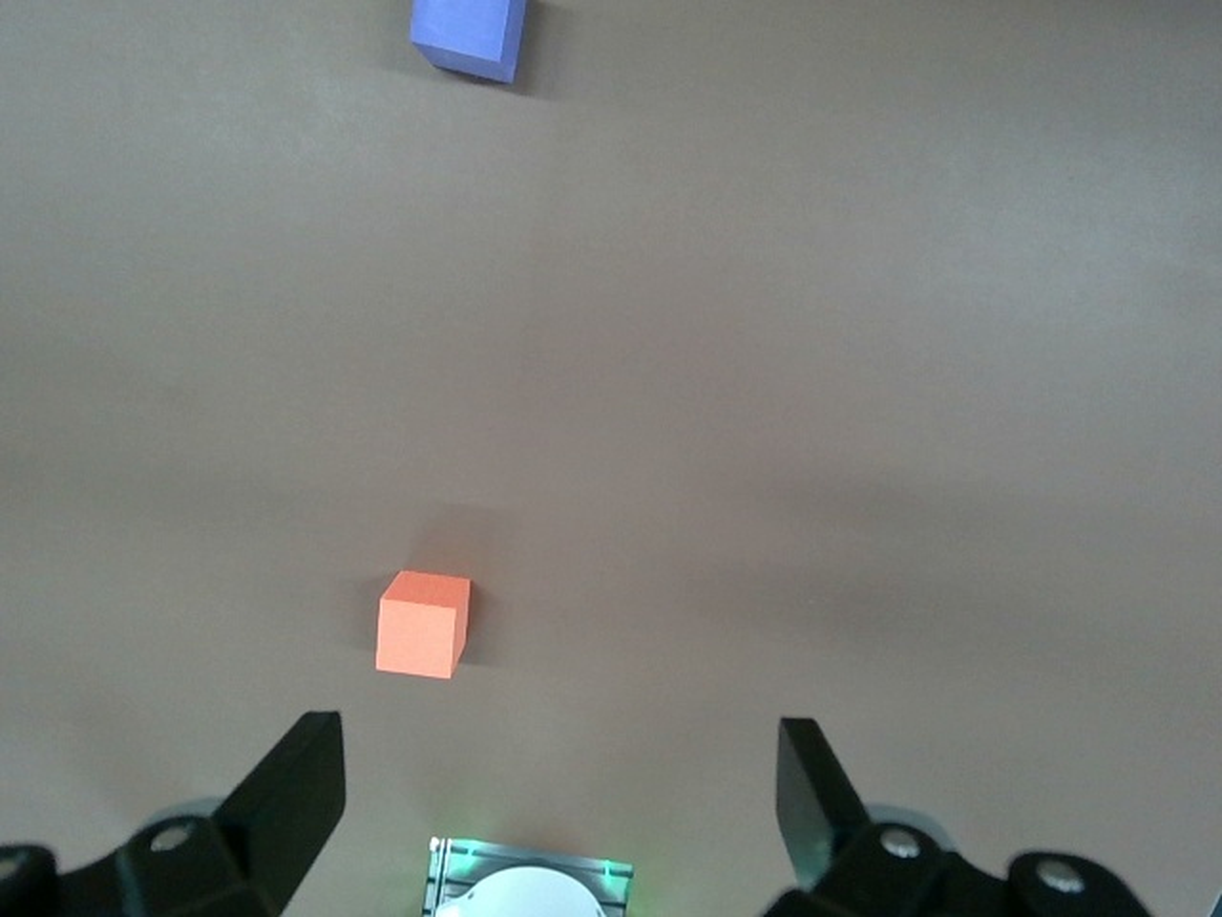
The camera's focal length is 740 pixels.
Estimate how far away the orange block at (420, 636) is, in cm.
59.1
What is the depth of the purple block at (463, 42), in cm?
49.1
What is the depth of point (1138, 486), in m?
0.615
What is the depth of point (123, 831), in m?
0.697
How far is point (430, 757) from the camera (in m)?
0.679
